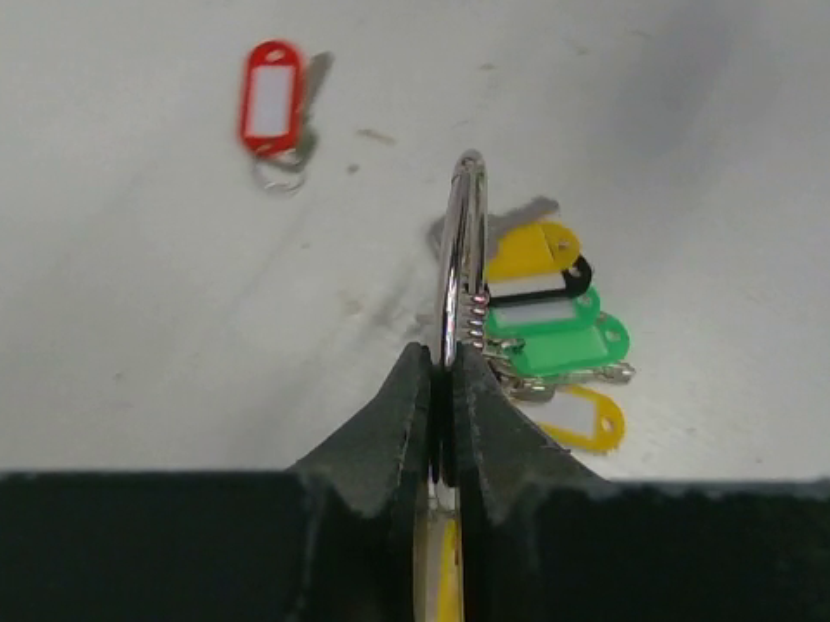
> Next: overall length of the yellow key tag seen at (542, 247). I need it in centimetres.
I make the yellow key tag seen at (542, 247) about 3.2cm.
